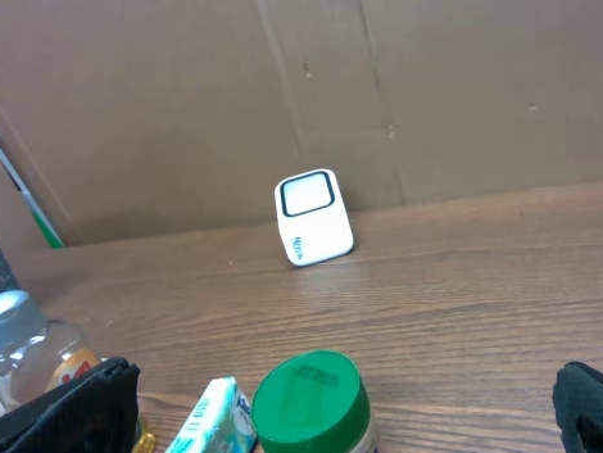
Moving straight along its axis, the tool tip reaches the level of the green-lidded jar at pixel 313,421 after 8.5 cm.
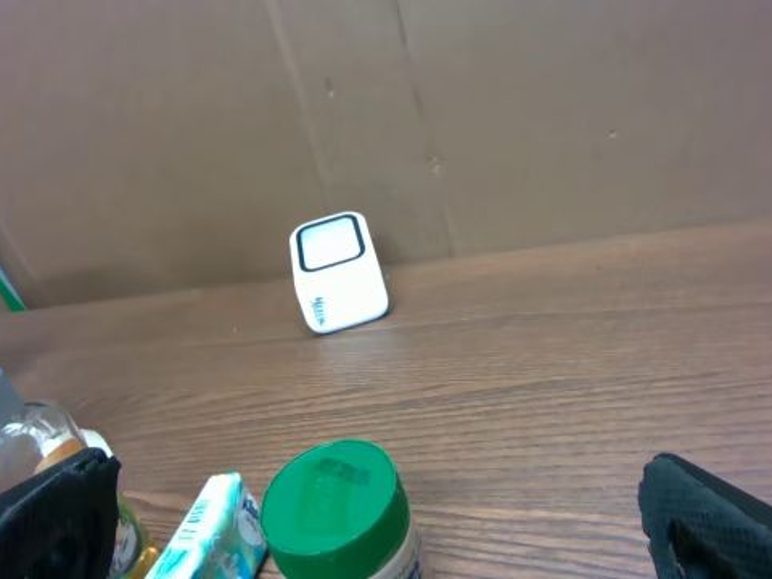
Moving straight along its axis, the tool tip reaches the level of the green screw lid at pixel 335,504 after 9.8 cm.
